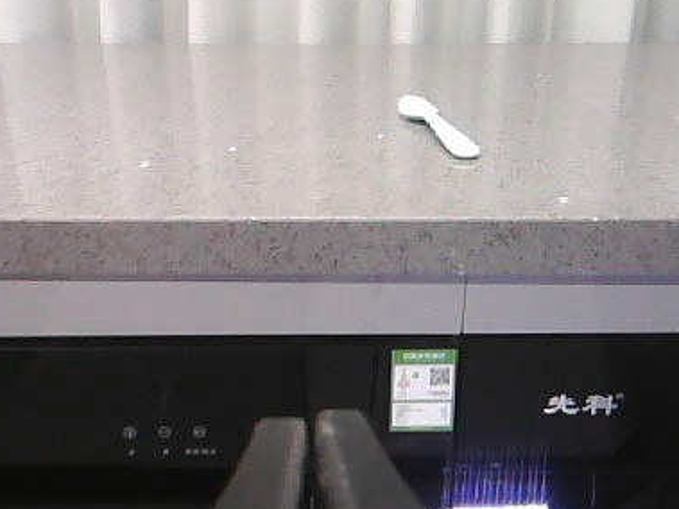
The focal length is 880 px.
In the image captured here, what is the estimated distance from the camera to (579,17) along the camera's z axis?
1.163m

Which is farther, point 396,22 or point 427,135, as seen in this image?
point 396,22

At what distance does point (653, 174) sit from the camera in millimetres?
638

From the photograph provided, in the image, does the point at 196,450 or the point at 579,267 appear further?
the point at 196,450

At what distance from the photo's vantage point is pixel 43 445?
61.5cm

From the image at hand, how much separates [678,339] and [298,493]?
559 millimetres

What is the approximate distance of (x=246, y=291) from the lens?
0.578 metres

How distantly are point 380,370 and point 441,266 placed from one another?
0.089 m

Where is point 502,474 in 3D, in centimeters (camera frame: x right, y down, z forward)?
(11.6, 15.7, 64.3)

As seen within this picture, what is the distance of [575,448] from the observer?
2.089 ft

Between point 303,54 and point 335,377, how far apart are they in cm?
55.9

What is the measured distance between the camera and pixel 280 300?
582mm

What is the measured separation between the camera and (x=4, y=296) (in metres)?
0.571

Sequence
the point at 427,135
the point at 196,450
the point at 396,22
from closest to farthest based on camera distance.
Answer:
the point at 196,450, the point at 427,135, the point at 396,22

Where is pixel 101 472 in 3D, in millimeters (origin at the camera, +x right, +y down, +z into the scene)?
(-169, 155, 627)

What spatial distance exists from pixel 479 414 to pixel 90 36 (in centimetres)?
80.8

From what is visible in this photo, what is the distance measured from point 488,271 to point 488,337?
0.176 feet

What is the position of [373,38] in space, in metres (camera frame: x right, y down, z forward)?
(0.045, -0.287, 1.183)

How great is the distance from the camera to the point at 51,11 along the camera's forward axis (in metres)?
1.165

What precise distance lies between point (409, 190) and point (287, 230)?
0.098 m

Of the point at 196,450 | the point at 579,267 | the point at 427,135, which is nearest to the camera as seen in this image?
the point at 579,267

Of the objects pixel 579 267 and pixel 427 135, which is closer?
pixel 579 267

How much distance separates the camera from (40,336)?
1.914 ft
